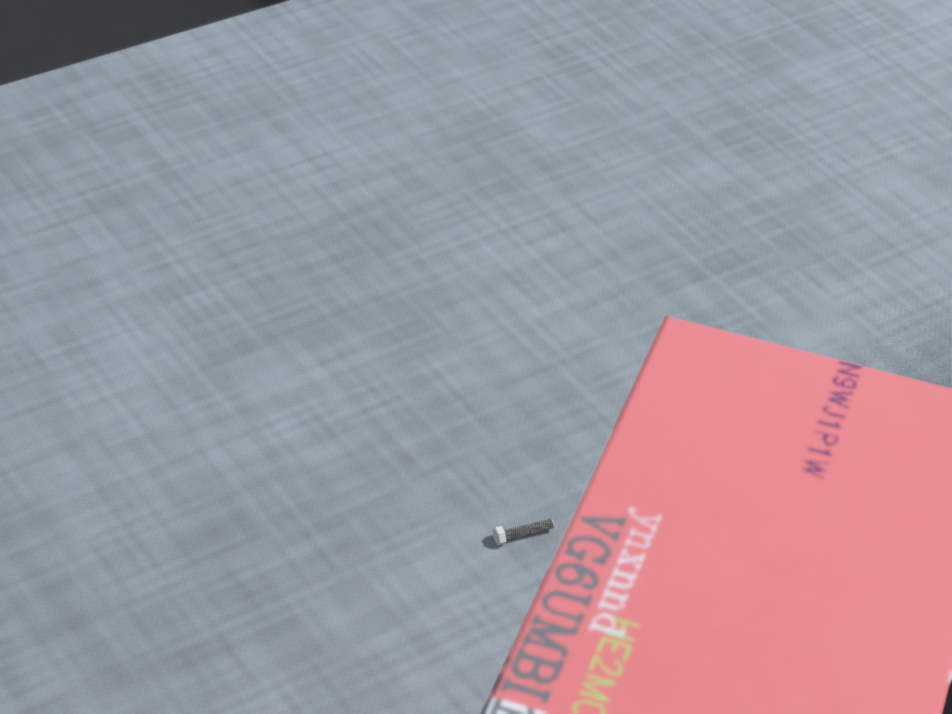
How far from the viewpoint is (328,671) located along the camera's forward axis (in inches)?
23.65

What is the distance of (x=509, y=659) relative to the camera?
302 millimetres

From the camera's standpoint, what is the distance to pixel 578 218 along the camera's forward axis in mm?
759

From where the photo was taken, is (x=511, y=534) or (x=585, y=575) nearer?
(x=585, y=575)

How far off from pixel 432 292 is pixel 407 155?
0.247 ft

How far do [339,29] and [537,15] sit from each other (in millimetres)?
76

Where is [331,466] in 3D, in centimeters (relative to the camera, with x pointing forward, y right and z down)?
(66.1, -4.2, 3.2)

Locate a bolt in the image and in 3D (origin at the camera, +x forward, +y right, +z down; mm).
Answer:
(521, 530), at (640, 13, 49)

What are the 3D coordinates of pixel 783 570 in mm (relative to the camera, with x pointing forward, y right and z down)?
(316, 43, 30)

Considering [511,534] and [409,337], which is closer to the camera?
[511,534]

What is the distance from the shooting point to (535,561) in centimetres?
63.5

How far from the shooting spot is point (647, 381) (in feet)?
1.135

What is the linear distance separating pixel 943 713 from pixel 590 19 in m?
0.387

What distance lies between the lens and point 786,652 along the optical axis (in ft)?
1.000

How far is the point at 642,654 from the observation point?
30.3 cm

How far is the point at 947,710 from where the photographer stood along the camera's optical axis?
1.758 feet

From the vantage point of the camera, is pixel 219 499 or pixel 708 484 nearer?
pixel 708 484

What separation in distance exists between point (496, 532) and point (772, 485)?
311mm
